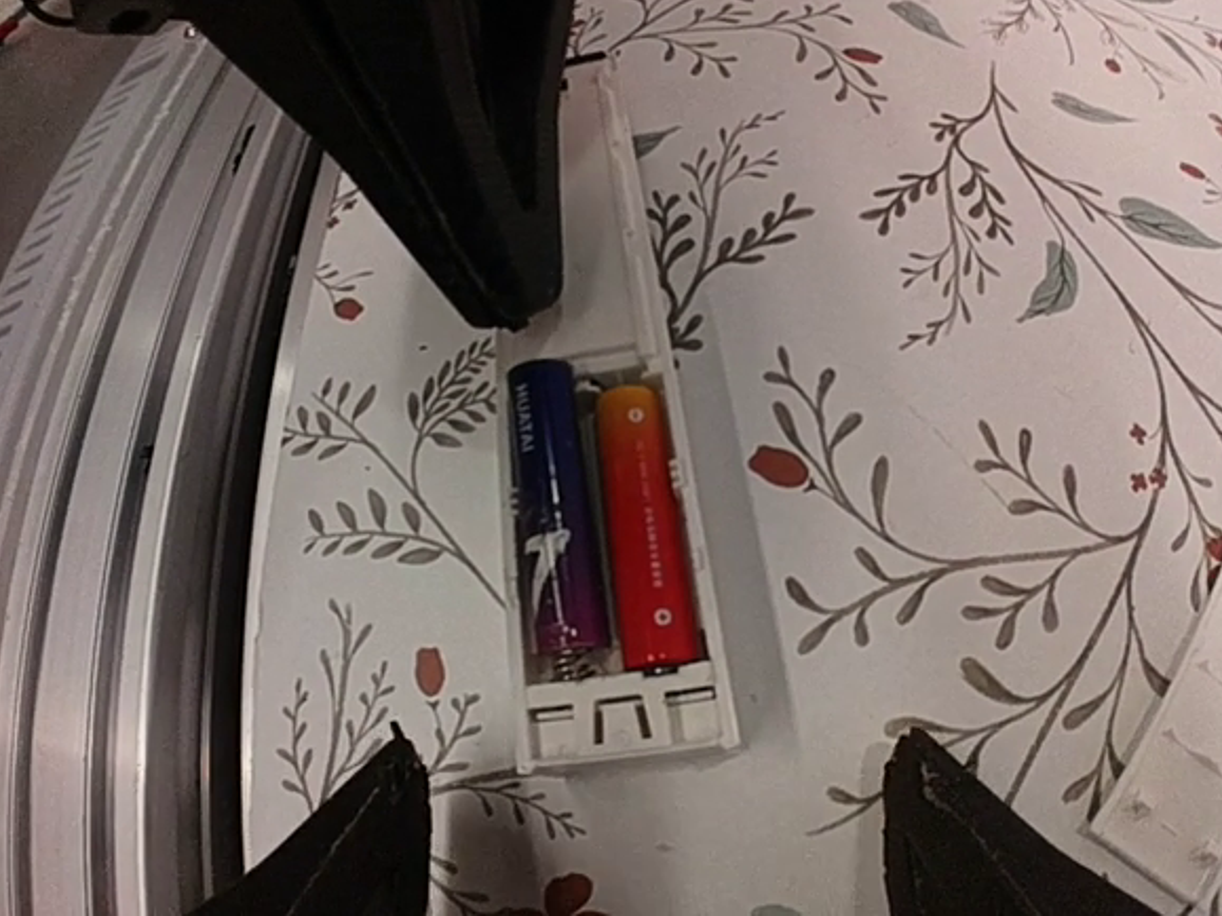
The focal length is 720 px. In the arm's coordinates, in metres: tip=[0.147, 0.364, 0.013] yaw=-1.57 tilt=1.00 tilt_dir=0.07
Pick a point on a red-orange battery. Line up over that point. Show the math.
Red-orange battery: pixel (653, 589)
Going straight down, the gripper lands at: (654, 772)
Offset right in the picture ≈ 0.002 m
Offset up in the picture ≈ 0.024 m
Picture right, in the arm's axes = (cos(yaw), sin(yaw)) = (cos(-1.57), sin(-1.57)) = (0.001, -1.000)
Picture up, in the arm's axes = (-sin(yaw), cos(yaw)) = (1.000, 0.001)
Move = offset right × picture right + offset up × picture up = 0.002 × (0.001, -1.000) + 0.024 × (1.000, 0.001) = (0.024, -0.002) m
New position = tip + move = (0.147, 0.364) + (0.024, -0.002) = (0.171, 0.362) m
Length of the move = √(0.024² + (-0.002)²) = 0.024 m
Lined up before the move (within 0.02 m)? 0.024 ≥ 0.02, so no
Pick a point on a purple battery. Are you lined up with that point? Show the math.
Purple battery: pixel (554, 526)
Going straight down, the gripper lands at: (654, 772)
Offset right in the picture ≈ -0.011 m
Offset up in the picture ≈ 0.033 m
Picture right, in the arm's axes = (cos(yaw), sin(yaw)) = (cos(-1.57), sin(-1.57)) = (0.001, -1.000)
Picture up, in the arm's axes = (-sin(yaw), cos(yaw)) = (1.000, 0.001)
Move = offset right × picture right + offset up × picture up = -0.011 × (0.001, -1.000) + 0.033 × (1.000, 0.001) = (0.033, 0.011) m
New position = tip + move = (0.147, 0.364) + (0.033, 0.011) = (0.180, 0.375) m
Length of the move = √(0.033² + 0.011²) = 0.035 m
Lined up (within 0.02 m)? 0.035 ≥ 0.02, so no
